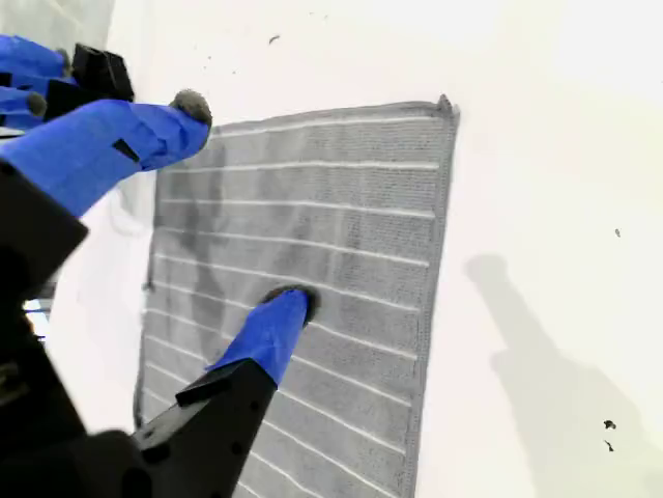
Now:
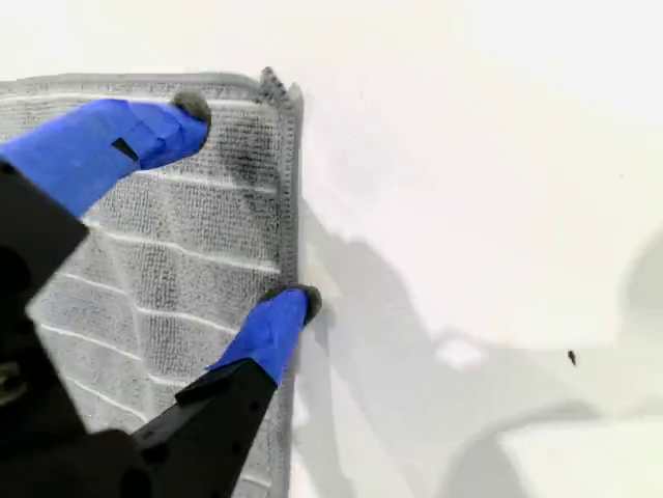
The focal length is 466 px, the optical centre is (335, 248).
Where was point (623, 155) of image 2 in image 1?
[645, 127]
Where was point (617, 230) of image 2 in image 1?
[645, 167]
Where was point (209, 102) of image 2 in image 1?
[398, 122]
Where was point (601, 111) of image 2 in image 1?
[632, 106]
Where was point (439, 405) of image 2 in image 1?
[540, 292]
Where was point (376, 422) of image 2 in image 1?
[496, 311]
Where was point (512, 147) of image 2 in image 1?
[584, 129]
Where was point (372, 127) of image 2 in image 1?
[501, 126]
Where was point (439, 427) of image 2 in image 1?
[539, 307]
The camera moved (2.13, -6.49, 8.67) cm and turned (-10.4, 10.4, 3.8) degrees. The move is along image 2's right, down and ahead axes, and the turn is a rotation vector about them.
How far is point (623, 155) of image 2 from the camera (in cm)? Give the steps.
Match in image 1: (645, 127)
Lens distortion: small
With the camera's turn undone = (645, 127) rotated by (10.4, -10.4, -3.8) degrees = (540, 31)
Disparity in y = 31 − 155 = -124 px
Pixels from centre = 31 − 248 = -217 px
Depth = (focal length × move down − pixels from centre × move ahead) ÷ disparity = (466 × (-6.49) − (-217) × 8.67) ÷ (-124) = (-3024.34 − (-1881.39)) ÷ (-124) = -1142.95 ÷ (-124) = 9.2 cm
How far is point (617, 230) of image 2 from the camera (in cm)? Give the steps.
Match in image 1: (645, 167)
Lens distortion: small
With the camera's turn undone = (645, 167) rotated by (10.4, -10.4, -3.8) degrees = (539, 71)
Disparity in y = 71 − 230 = -159 px
Pixels from centre = 71 − 248 = -177 px
Depth = (focal length × move down − pixels from centre × move ahead) ÷ disparity = (466 × (-6.49) − (-177) × 8.67) ÷ (-159) = (-3024.34 − (-1534.59)) ÷ (-159) = -1489.75 ÷ (-159) = 9.4 cm
